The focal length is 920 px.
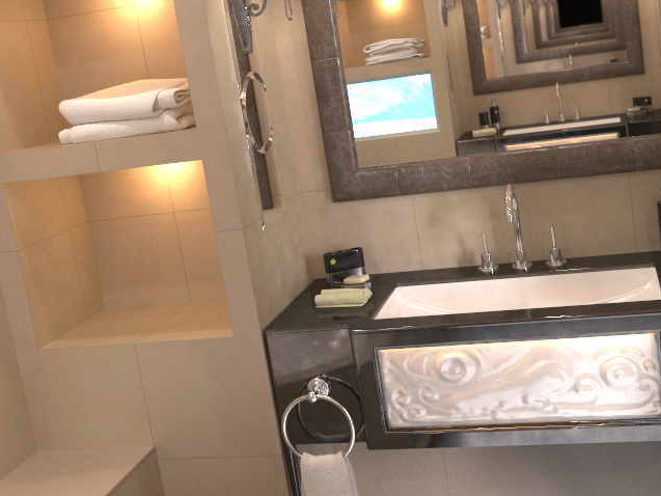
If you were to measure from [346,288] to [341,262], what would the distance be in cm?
18

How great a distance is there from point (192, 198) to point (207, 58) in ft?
2.06

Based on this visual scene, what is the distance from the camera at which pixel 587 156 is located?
258cm

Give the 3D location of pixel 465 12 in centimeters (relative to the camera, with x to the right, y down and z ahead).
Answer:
(39, -67, 260)

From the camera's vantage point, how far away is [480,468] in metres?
2.87

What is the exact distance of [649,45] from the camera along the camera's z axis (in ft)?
8.14

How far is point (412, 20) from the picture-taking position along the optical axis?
8.67ft

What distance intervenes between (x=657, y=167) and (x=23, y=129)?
1.82m

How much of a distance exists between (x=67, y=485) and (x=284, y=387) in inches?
24.6

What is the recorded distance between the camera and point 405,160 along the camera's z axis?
2.76 metres

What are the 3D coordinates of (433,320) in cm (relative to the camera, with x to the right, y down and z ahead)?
(26, 18, 234)

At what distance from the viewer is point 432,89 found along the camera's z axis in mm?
2679

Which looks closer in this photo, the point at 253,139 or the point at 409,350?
the point at 409,350

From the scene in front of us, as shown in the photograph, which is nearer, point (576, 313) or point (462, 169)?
point (576, 313)

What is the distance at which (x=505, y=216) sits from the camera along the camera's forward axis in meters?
2.48

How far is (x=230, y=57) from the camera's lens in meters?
2.45

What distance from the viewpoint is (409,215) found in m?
2.81

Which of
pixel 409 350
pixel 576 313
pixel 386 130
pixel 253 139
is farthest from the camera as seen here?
pixel 386 130

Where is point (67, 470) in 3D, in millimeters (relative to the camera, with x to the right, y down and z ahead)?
(-720, 610, 2605)

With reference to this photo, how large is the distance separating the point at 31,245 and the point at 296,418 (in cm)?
92

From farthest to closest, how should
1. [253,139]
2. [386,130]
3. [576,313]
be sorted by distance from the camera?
[386,130], [253,139], [576,313]

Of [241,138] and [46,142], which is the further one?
[46,142]

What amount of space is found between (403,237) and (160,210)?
76cm
